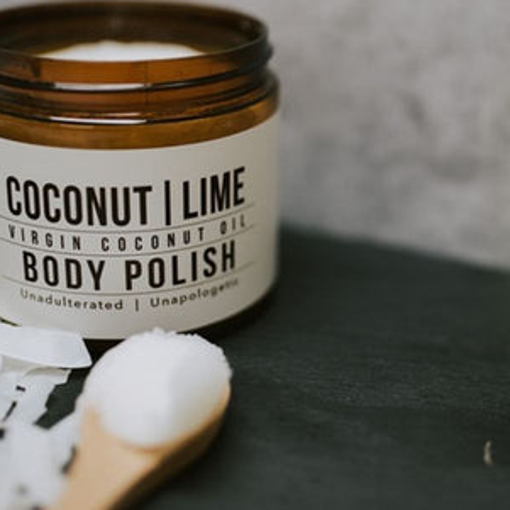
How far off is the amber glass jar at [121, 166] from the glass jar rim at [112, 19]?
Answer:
~7.5cm
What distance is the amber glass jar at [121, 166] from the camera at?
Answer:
~40.4cm
